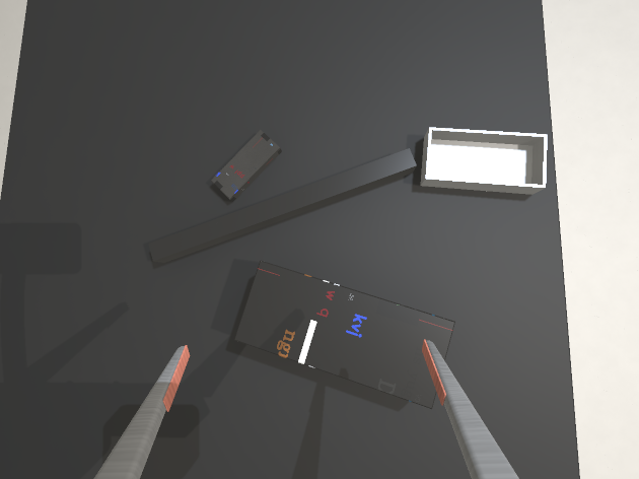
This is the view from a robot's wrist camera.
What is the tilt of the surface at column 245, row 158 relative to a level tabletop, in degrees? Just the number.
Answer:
0
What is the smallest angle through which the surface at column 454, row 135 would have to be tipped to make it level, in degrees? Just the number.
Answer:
86
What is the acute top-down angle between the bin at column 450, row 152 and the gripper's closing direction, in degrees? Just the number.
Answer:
8
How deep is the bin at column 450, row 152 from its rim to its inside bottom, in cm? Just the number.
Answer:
1.6
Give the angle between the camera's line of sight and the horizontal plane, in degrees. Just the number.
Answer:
81
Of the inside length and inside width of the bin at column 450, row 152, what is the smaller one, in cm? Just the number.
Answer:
3.9
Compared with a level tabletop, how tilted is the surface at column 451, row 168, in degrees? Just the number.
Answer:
0
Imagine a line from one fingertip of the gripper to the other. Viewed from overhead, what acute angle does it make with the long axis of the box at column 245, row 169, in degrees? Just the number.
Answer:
45
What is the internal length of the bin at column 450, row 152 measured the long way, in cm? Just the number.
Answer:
8.5
